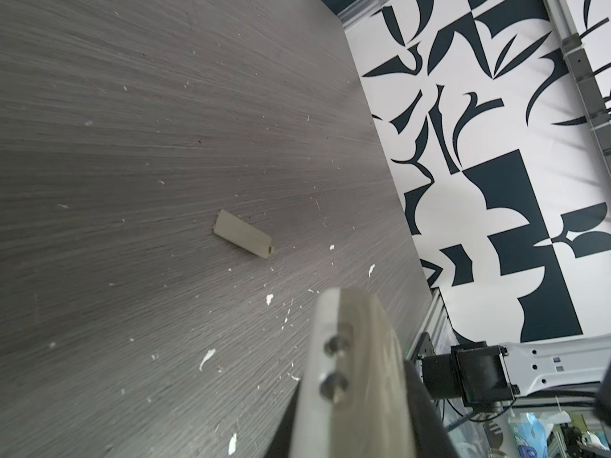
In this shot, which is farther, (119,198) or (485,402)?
(485,402)

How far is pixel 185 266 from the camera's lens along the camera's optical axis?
0.246 metres

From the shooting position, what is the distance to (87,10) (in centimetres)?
24.0

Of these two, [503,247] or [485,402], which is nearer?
[485,402]

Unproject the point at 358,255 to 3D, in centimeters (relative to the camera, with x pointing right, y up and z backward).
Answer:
(8.8, -3.9, -46.9)

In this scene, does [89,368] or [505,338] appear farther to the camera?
[505,338]

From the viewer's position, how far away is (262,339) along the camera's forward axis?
283 millimetres

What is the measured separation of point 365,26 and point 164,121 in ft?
2.353

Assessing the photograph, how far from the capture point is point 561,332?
614 millimetres

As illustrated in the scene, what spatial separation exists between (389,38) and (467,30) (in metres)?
0.195

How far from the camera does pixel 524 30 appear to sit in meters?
0.566

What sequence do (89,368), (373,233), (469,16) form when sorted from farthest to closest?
(469,16) → (373,233) → (89,368)

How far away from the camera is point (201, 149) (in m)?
0.287

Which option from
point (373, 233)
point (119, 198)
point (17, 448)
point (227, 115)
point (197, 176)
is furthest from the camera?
point (373, 233)

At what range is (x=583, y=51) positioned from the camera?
498mm

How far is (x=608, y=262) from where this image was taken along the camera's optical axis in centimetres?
54.5

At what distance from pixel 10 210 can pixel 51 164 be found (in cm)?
3.2

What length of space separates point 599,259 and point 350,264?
580 mm

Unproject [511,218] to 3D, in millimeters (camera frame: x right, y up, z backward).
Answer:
(491, 23, -638)

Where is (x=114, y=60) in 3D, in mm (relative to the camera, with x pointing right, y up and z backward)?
(-140, 119, -246)

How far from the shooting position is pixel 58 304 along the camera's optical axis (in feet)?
0.615

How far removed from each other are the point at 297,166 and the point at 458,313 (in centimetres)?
61.0

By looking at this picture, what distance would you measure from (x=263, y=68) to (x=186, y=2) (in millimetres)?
105
